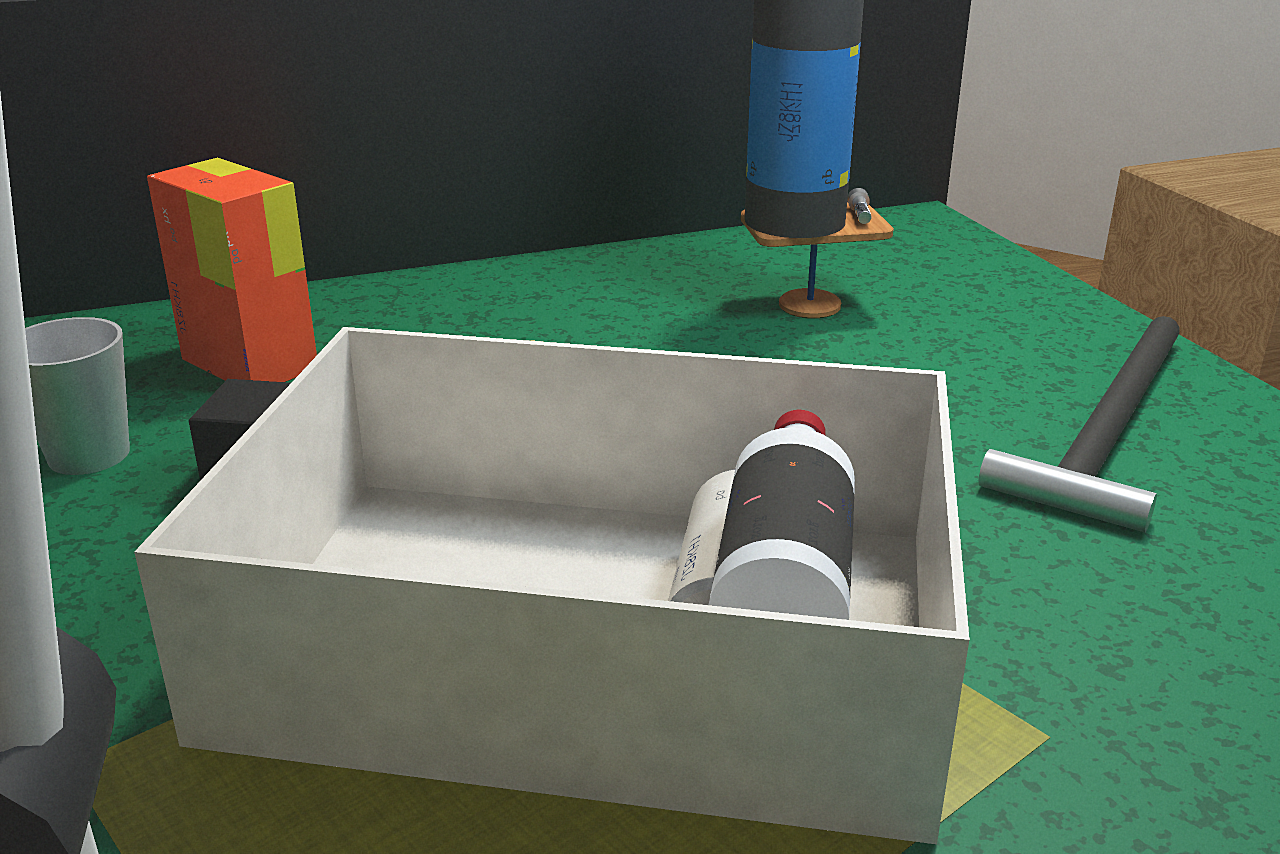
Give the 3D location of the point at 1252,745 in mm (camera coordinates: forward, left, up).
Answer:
(644, -315, -164)

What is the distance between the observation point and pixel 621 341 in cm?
107.8

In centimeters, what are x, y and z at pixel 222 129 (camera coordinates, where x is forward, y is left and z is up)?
(110.7, 36.8, 26.2)

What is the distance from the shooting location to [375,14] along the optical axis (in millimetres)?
1108

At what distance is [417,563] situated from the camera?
2.560 feet

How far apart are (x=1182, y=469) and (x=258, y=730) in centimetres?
64.3

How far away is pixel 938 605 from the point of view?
2.039ft

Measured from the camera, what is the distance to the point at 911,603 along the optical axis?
0.744m

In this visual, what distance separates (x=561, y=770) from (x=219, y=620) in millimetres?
178

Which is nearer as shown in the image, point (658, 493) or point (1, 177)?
point (1, 177)

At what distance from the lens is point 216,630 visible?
60.0cm

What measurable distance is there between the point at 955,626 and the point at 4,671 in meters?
0.370

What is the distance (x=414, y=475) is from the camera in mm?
850

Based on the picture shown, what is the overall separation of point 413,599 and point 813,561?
7.20 inches

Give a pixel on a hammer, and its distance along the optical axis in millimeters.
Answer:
(1092,448), 865 millimeters

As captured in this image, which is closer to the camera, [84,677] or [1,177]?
[1,177]

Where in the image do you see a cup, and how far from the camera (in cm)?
(79, 393), 84.7 cm

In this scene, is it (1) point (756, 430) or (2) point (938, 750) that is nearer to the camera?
(2) point (938, 750)

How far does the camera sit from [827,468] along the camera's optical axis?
0.646 meters
